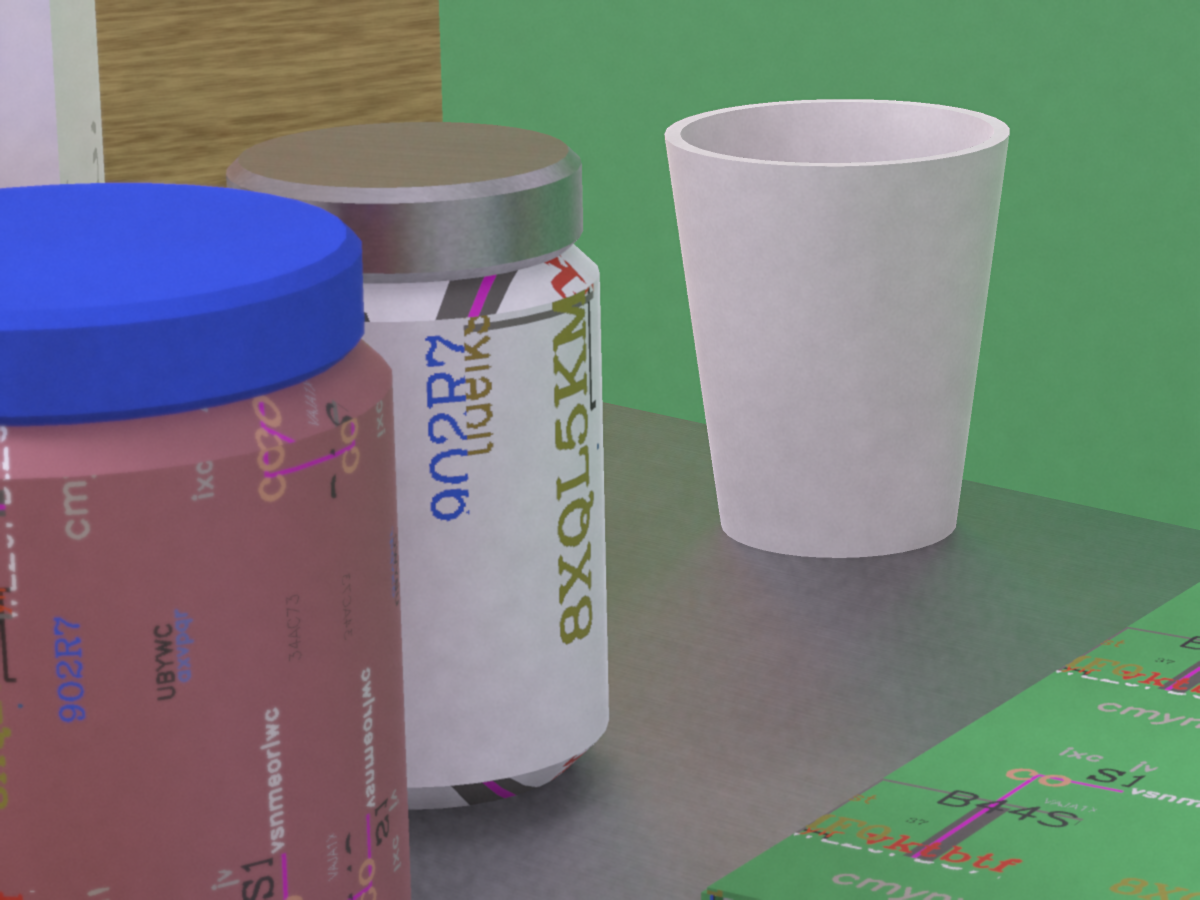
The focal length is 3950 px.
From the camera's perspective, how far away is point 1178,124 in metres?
1.17

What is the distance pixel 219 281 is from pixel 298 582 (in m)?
0.04

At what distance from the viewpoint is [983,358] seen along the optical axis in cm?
124.0

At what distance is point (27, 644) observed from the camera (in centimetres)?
49.2

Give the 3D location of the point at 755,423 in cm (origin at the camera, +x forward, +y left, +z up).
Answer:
(75.3, -3.0, 0.5)

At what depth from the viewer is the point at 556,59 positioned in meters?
1.34

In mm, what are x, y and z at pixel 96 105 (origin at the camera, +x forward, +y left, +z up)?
(641, 82, 56)

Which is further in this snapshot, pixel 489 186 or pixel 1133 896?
pixel 489 186

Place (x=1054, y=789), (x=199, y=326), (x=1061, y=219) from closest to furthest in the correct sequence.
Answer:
(x=199, y=326) < (x=1054, y=789) < (x=1061, y=219)

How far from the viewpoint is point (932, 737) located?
660 millimetres

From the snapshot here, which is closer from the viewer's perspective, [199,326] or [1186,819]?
[199,326]

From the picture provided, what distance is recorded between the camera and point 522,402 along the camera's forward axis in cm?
61.4

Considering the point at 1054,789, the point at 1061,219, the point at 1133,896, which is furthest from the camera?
the point at 1061,219

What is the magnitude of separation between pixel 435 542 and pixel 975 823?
97 mm

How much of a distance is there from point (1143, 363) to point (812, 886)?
2.171ft

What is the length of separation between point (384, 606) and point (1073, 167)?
2.316 ft

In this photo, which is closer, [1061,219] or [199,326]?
[199,326]

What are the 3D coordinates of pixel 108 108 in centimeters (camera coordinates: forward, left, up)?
(362.0, 45.1, 31.3)

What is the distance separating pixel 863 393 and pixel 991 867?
0.20 metres

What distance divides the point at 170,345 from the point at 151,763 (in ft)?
0.17

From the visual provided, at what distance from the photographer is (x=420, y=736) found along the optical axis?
2.043 ft

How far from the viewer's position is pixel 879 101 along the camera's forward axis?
2.582 feet

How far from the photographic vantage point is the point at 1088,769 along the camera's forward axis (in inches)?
23.64
